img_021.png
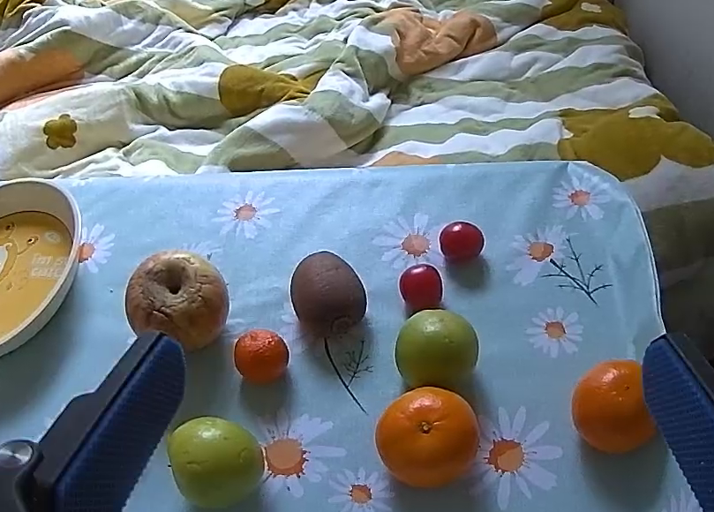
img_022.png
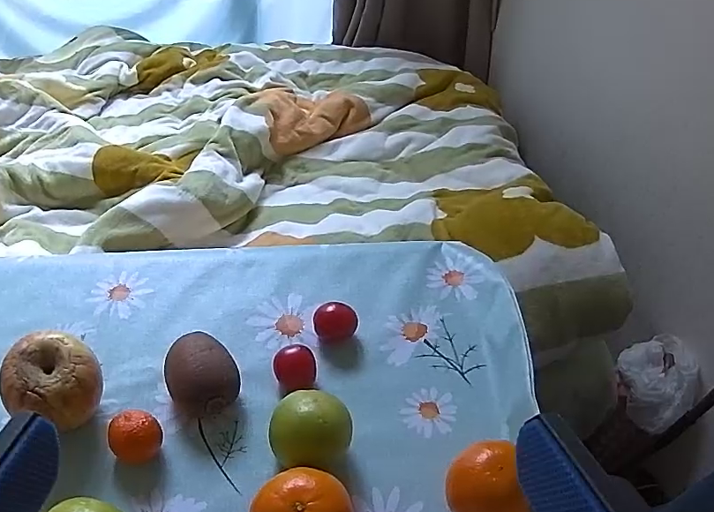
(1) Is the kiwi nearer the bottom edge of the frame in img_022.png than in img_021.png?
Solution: yes
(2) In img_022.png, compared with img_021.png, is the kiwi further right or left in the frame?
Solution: left
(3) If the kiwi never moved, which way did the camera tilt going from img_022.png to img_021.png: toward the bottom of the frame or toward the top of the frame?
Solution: toward the bottom of the frame
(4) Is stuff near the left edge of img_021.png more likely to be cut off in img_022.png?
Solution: yes
